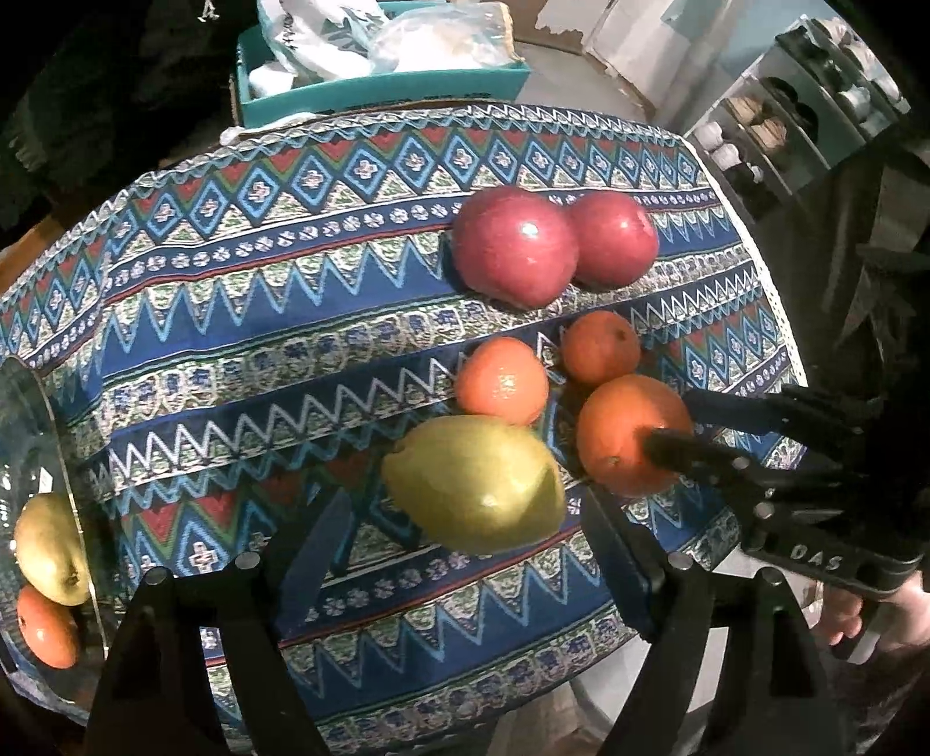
the pear at (476, 481) width (real) (inches): 2.7
the pear at (476, 481)-the patterned cloth closer to camera: pear
point-to-point distance the small orange at (501, 381)–the pear at (476, 481) (inches): 2.1
